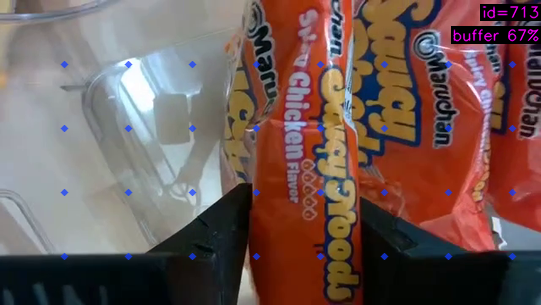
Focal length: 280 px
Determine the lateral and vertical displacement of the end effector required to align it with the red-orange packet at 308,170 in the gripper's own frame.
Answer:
Right: 0.0 in and up: 1.0 in
